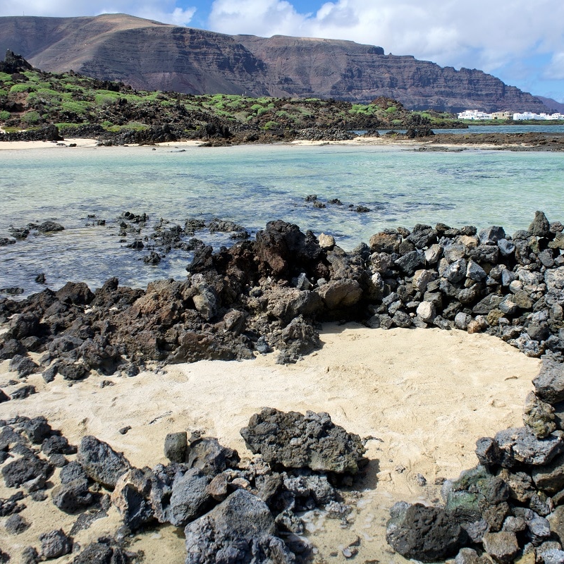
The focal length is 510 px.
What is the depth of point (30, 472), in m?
3.564
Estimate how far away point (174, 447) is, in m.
3.678
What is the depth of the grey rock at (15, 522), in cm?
315.4
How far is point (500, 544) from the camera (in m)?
3.014
